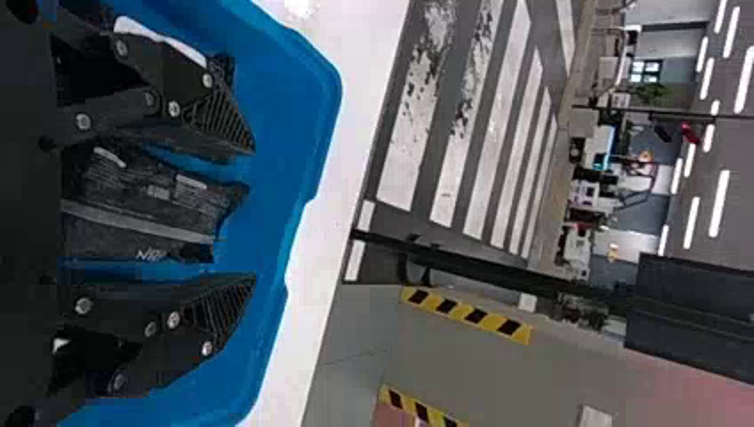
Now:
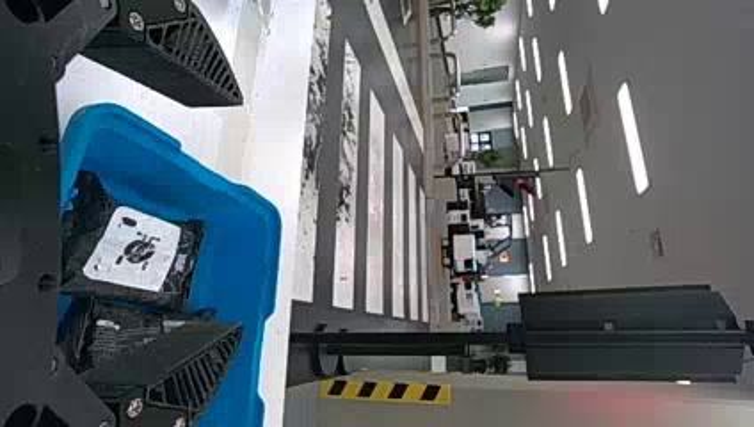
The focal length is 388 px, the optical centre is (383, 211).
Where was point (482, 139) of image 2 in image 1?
[649, 69]
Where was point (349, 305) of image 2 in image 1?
[447, 222]
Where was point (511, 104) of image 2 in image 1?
[705, 25]
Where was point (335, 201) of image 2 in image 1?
[452, 113]
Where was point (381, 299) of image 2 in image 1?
[481, 225]
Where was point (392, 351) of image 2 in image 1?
[479, 277]
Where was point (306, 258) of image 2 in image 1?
[411, 166]
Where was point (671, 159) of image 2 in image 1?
out of view
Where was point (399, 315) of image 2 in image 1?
[497, 245]
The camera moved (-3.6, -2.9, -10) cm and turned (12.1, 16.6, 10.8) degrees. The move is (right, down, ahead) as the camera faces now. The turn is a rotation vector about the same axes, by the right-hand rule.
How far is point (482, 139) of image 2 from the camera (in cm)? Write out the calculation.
Match in image 1: (649, 69)
Lens distortion: small
With the camera's turn undone = (649, 69) rotated by (-12.1, -16.6, -10.8) degrees = (481, 139)
Parallax in x = 481 - 482 = -1 px, too small to triangulate
Depth ≈ 1134.4 cm
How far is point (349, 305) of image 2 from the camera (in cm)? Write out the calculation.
Match in image 1: (447, 222)
Lens distortion: small
With the camera's turn undone = (447, 222) rotated by (-12.1, -16.6, -10.8) degrees = (343, 304)
Parallax in x = 343 - 349 = -6 px, too small to triangulate
Depth ≈ 295.9 cm
